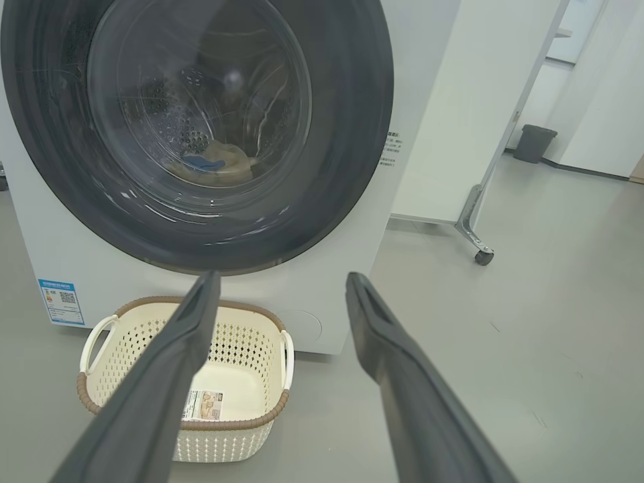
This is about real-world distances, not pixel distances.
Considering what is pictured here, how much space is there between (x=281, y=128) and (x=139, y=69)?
7.81 inches

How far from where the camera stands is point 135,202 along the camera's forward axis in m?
0.438

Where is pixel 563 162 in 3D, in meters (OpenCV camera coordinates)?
(2.363, -0.782, 3.417)

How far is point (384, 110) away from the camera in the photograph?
389 mm

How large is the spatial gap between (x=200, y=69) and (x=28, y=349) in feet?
1.916

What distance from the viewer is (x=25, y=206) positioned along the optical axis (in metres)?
0.428

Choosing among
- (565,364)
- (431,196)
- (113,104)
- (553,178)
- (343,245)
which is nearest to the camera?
(113,104)

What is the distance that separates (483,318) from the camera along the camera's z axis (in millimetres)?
927

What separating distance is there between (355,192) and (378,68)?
148mm

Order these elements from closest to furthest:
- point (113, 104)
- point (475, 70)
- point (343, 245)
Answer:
point (113, 104)
point (343, 245)
point (475, 70)

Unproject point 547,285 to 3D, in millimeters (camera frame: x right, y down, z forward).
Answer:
(746, 146, 1167)

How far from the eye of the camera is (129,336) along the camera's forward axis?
51.2 centimetres

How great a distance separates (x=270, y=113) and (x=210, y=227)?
180 millimetres

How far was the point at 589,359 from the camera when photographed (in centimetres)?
87.0

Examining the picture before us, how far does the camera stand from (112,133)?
409mm

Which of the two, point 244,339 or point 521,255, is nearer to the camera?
point 244,339

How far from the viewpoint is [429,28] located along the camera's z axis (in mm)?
377

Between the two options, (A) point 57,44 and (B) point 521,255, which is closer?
(A) point 57,44

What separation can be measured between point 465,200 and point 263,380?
1.024 meters

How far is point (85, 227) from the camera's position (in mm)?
458

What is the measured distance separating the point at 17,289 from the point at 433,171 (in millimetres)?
1247

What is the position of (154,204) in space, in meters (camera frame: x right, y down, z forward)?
(-0.244, -0.054, 0.451)
